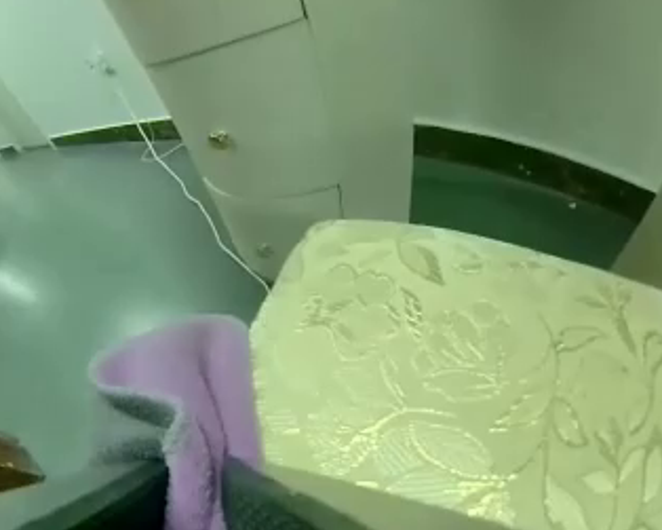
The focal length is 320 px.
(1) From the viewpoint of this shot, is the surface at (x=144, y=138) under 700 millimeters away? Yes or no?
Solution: No
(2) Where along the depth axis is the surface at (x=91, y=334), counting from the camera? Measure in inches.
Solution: I'd estimate 26 inches.
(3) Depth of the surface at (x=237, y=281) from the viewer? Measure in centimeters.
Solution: Estimated at 70 centimeters.
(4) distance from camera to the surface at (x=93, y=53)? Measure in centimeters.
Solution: The surface at (x=93, y=53) sits about 97 centimeters away.
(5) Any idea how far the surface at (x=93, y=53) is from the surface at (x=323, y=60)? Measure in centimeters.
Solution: Estimated: 132 centimeters.
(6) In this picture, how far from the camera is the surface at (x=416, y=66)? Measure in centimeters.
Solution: Roughly 73 centimeters.
